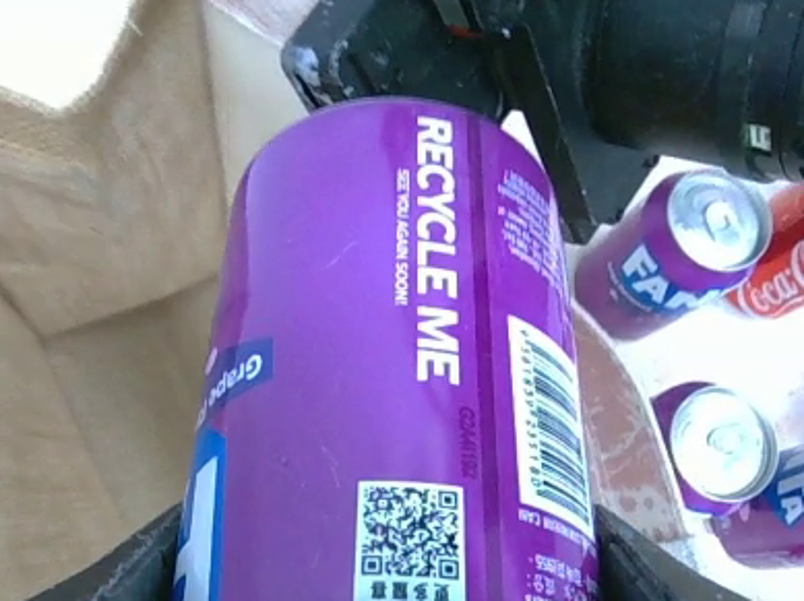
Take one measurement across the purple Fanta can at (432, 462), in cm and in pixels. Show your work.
Real size ≈ 5.7 cm
Edge pixels: (195, 462), (585, 462)
Size in the image = 585 − 195 = 390 px
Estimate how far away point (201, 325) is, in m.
0.46
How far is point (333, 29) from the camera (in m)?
0.15
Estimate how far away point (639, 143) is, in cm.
18.5
